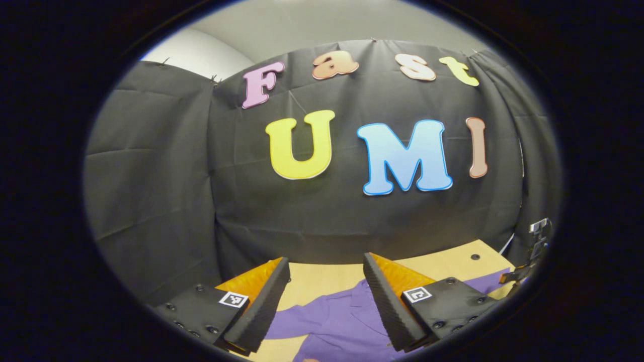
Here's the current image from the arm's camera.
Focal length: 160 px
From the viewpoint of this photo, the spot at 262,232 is 803 millimetres away.
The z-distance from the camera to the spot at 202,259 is 737 millimetres.
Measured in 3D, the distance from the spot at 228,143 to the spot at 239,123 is 146 millimetres.
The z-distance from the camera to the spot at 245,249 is 858 millimetres.
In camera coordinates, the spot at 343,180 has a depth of 681 millimetres.
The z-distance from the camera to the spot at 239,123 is 801 millimetres.
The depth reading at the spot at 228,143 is 827 millimetres.
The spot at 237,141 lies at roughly 811 millimetres from the camera.
